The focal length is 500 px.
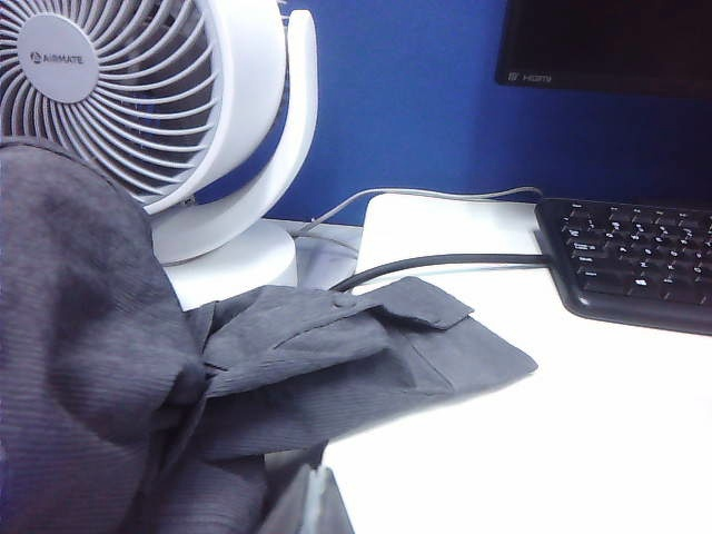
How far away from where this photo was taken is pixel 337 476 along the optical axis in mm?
218

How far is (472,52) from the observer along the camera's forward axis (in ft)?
1.65

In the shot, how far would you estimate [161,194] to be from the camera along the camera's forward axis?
31.7cm

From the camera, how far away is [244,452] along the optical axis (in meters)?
0.21

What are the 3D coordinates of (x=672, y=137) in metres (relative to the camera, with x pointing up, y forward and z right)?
(0.135, 0.521, 0.315)

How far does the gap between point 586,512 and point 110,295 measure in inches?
8.08

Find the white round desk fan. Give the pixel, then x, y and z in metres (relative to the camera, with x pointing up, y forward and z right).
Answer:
[146, 100], at (0.096, 0.291, -0.125)

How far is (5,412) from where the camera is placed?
0.366ft

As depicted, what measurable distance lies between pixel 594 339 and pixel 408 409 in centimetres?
14.6

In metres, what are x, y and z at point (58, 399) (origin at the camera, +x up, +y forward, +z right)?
(-0.033, 0.128, -0.077)

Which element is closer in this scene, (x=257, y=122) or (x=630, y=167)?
(x=257, y=122)

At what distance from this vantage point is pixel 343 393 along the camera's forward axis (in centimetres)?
23.6

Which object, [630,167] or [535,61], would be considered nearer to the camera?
[535,61]

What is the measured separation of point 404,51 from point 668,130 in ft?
0.92

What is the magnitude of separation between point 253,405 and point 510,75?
1.011 feet

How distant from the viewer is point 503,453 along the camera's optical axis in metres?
0.23

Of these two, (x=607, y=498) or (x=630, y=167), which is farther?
(x=630, y=167)

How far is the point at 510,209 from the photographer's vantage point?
529mm
